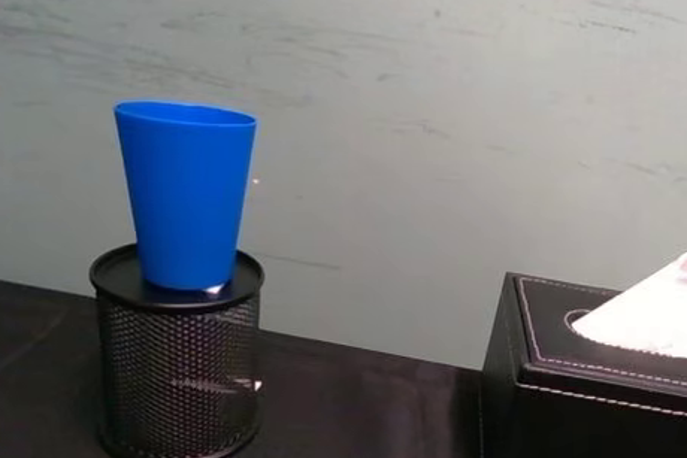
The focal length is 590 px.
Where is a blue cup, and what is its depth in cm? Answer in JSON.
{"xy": [187, 152], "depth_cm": 25.2}
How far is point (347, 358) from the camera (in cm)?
43.7
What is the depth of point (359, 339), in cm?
75.6
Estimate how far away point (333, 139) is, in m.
0.654
